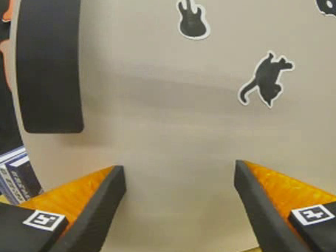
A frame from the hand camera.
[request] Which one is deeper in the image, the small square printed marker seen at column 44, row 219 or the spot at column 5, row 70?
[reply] The spot at column 5, row 70 is more distant.
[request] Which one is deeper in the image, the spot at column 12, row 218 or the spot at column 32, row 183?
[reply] The spot at column 32, row 183 is more distant.
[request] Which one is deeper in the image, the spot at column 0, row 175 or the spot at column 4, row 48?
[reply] The spot at column 4, row 48 is more distant.
